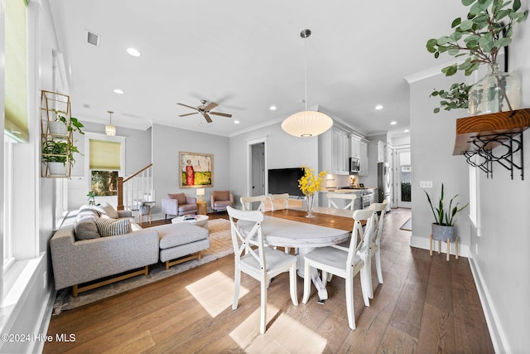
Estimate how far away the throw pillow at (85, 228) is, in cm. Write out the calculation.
Edges: (74, 232), (97, 229)
Real size ~ 25.4 cm
Size in the image = sqrt((97 - 74)**2 + (232 - 229)**2) = 23 px
Focal length ~ 200 px
Depth = focal length * real size / size in the image = 200 * 25.4 / 23 = 220.9 cm
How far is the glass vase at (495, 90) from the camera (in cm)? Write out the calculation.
Edges: (468, 93), (521, 92)
Real size ~ 26.7 cm
Size in the image = sqrt((521 - 468)**2 + (93 - 92)**2) = 53 px
Depth = focal length * real size / size in the image = 200 * 26.7 / 53 = 100.8 cm
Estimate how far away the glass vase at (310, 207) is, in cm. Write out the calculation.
Edges: (310, 193), (309, 218)
Real size ~ 28.5 cm
Size in the image = sqrt((310 - 309)**2 + (218 - 193)**2) = 25 px
Depth = focal length * real size / size in the image = 200 * 28.5 / 25 = 228.0 cm
